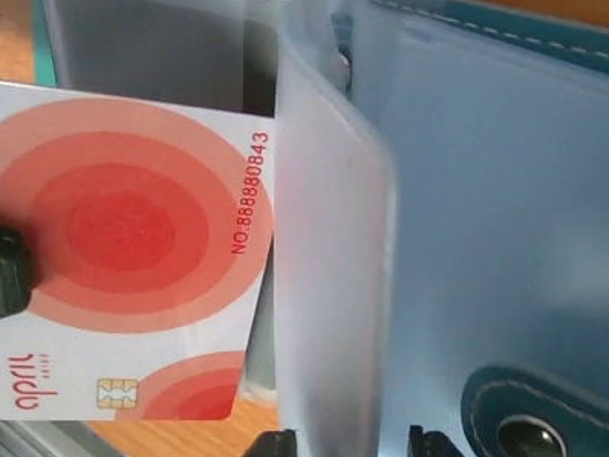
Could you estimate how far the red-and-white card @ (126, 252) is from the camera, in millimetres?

Somewhere near 114 mm.

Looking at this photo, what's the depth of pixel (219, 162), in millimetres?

About 104 mm from the camera.

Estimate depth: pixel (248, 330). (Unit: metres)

Approximately 0.130 m.

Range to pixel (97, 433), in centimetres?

The camera is 25.7 cm from pixel (97, 433).

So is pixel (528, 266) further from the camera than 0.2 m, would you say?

no

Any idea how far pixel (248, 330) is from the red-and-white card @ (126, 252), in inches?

My estimate is 1.2 in.

